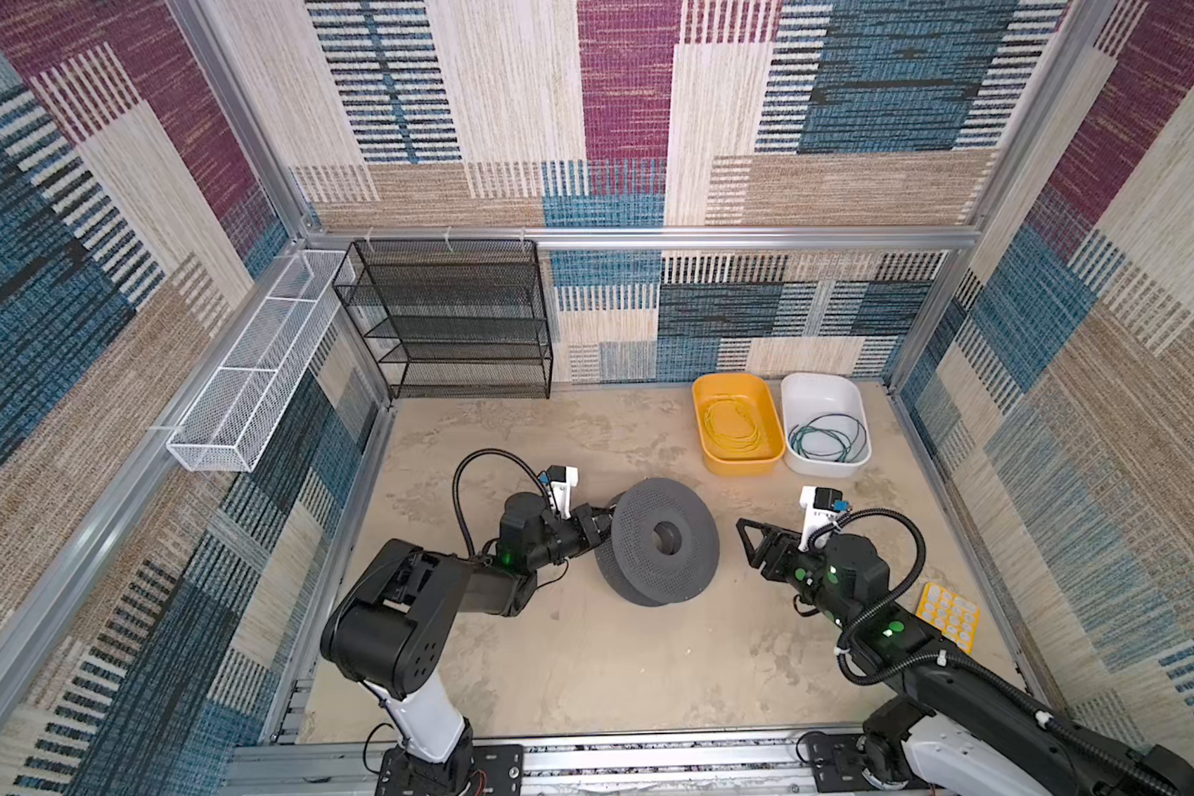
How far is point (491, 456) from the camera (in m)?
0.83
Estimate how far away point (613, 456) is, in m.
1.12
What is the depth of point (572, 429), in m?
1.16
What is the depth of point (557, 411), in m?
1.21
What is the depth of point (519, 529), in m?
0.72
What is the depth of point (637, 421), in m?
1.17
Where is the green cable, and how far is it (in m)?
(828, 437), 1.131 m
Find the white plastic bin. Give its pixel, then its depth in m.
(826, 418), 1.141 m
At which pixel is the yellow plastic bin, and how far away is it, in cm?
(737, 425), 115.0 cm
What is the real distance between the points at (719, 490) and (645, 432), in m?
0.21
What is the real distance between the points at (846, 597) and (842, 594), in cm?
0.6
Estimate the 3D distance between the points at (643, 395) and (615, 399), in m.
0.06
